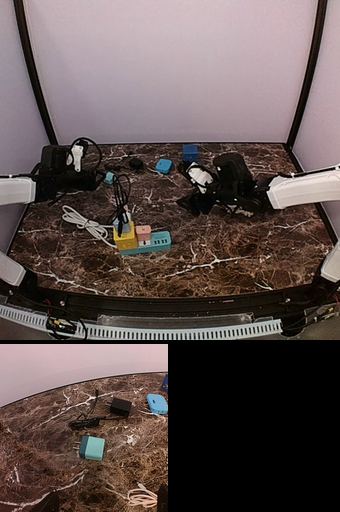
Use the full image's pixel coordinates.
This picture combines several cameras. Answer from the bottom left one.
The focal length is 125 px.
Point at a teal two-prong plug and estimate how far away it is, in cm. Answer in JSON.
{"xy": [92, 448], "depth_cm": 23.2}
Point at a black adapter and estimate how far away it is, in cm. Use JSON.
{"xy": [120, 407], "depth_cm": 29.0}
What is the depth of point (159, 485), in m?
0.213
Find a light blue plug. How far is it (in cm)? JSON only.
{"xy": [157, 403], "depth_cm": 31.4}
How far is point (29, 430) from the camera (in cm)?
28.6
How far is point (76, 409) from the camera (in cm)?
32.1
